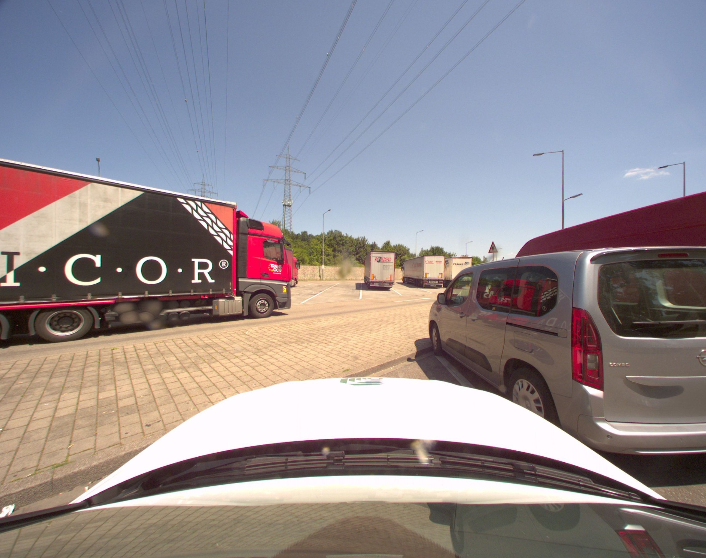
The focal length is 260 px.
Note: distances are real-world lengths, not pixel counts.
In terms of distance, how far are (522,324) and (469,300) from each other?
1.07 meters

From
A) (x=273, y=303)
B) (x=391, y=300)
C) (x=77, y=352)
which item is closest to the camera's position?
(x=77, y=352)

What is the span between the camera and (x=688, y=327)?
6.54 feet

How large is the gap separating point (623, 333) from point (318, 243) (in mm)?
52677

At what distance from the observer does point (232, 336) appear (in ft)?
20.2

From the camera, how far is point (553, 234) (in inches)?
228

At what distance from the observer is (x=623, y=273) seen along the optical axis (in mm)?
2159

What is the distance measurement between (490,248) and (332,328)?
1394cm

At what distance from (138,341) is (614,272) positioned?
334 inches

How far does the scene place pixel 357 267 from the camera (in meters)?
55.7

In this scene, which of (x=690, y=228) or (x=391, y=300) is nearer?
(x=690, y=228)

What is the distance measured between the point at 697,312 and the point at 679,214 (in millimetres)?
2166

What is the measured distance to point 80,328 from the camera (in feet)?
22.4

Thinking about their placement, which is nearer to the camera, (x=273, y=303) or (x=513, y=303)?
(x=513, y=303)

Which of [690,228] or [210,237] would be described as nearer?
[690,228]

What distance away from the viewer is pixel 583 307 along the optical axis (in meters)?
2.08

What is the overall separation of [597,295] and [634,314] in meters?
0.38

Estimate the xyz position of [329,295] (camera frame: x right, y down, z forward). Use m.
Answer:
(-2.28, 1.41, 21.11)

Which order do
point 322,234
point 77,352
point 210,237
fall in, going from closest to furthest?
point 77,352
point 210,237
point 322,234

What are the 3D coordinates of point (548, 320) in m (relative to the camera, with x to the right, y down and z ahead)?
(1.64, 0.36, 2.27)

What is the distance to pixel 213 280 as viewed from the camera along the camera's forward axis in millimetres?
8618

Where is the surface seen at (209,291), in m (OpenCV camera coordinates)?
(-4.81, 0.45, 8.55)

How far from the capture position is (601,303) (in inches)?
86.2
